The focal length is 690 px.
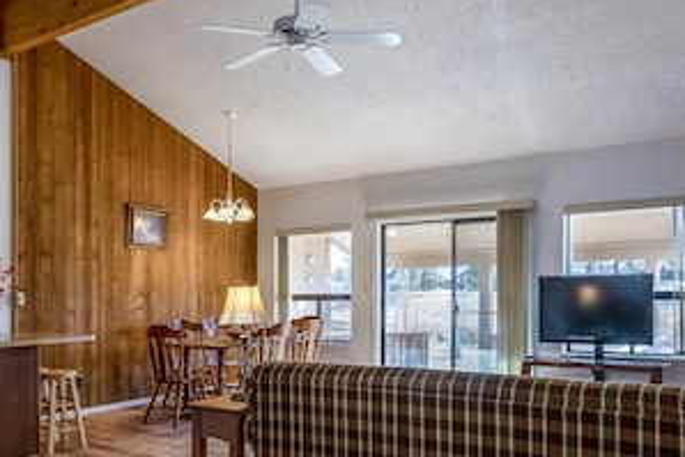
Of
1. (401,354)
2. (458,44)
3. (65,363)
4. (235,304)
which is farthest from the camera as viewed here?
(401,354)

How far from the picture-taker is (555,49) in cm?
529

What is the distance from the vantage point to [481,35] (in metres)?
5.24

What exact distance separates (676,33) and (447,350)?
13.0ft

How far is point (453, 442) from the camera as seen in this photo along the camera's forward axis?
8.70ft

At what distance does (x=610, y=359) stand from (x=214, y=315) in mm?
4504

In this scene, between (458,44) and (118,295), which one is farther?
(118,295)

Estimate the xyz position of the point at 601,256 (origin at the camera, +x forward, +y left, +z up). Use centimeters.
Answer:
(673, -250, -29)

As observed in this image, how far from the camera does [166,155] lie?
7740mm

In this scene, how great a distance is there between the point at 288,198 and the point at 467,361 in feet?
10.0

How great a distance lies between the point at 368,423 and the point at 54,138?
4895mm

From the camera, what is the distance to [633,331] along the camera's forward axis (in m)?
6.07

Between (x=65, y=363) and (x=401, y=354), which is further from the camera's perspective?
(x=401, y=354)

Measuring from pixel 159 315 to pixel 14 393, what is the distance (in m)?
2.82

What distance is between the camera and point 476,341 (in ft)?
24.2

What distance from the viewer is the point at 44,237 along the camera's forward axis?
6.41m

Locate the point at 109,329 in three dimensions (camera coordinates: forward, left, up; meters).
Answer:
(6.97, 2.39, -1.05)

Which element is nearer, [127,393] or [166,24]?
[166,24]

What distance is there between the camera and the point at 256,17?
5375 mm

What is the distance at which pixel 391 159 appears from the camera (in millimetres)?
7616

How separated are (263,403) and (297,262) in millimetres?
5676

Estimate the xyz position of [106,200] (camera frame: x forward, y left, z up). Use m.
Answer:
(7.04, 2.40, 0.26)

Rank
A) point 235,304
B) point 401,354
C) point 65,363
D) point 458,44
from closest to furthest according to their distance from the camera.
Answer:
point 235,304
point 458,44
point 65,363
point 401,354
